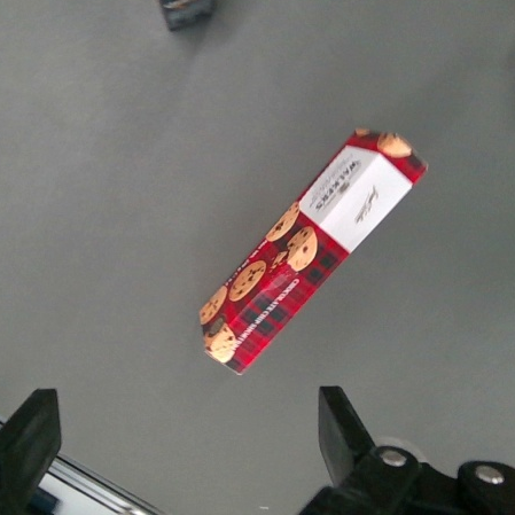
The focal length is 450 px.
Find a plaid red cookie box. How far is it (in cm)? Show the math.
Position in the image: (376, 168)
Edges: (207, 353), (401, 139)
Size in the image = sqrt((401 - 207)^2 + (353 - 139)^2) = 289 px
True size ≈ 23.6 cm
Distance = focal length * true size / size in the image = 450 * 23.6 / 289 = 36.7 cm
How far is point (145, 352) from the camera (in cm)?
47.6
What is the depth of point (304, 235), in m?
0.369
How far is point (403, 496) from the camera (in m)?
0.090
